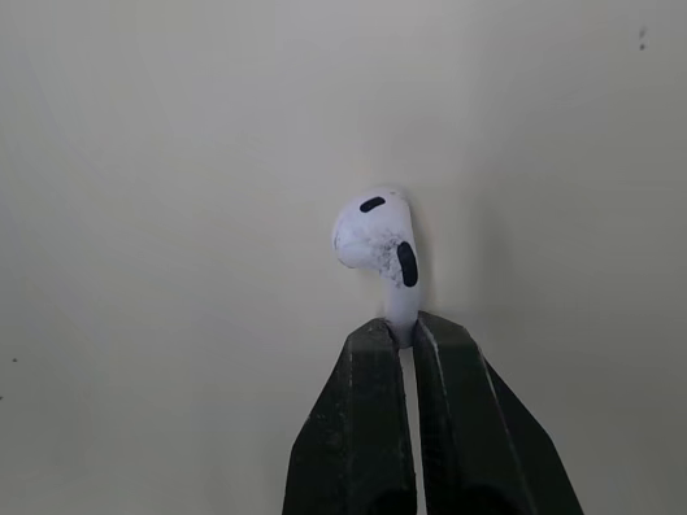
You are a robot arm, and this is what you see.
Input: Say which is nearer to the lens: the point at (x=446, y=13) or the point at (x=390, y=428). Tell me briefly.
Output: Going with the point at (x=390, y=428).
Input: Say which is nearer to the lens: the point at (x=453, y=428) or the point at (x=404, y=126). Tell me briefly.
Output: Going with the point at (x=453, y=428).
Input: Say which is nearer to the lens: the point at (x=637, y=47) or the point at (x=318, y=470). Tell me briefly.
Output: Going with the point at (x=318, y=470).
Input: Depth of the point at (x=511, y=170) from the viewer? Tell me briefly.
Output: Looks like 92 mm.
Input: Compute the norm of the vector from the point at (x=446, y=13) to the point at (x=453, y=428). Tell me briefly.
Output: Roughly 70 mm in a straight line.
Input: What's the length of the vector from the point at (x=318, y=470) to the point at (x=390, y=428)? Tell me briefly.
Output: About 11 mm apart.
Input: From the point at (x=637, y=47), how far is the point at (x=511, y=170)? Tell me briefly.
Output: Roughly 28 mm.
